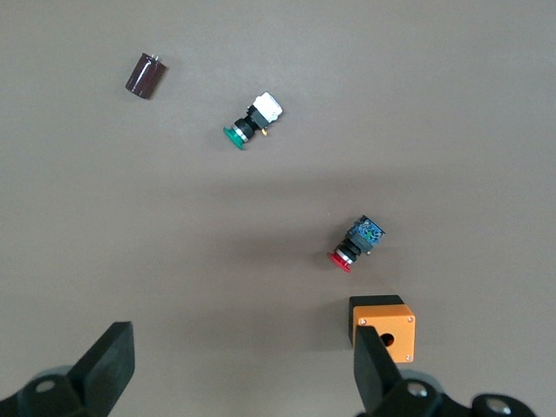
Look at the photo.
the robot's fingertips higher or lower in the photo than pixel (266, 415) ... higher
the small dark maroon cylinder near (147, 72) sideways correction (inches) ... left: 5.7
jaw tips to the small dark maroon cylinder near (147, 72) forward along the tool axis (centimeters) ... 33.8
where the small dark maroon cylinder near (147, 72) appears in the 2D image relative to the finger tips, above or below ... above
